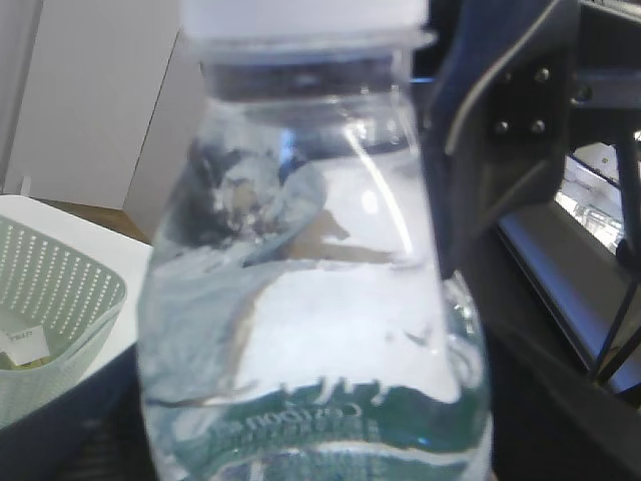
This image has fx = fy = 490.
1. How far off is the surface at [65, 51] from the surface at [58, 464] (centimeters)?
Roughly 169.9 cm.
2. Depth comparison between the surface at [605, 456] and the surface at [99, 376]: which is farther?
My answer is the surface at [99, 376].
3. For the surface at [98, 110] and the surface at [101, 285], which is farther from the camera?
The surface at [98, 110] sits farther back.
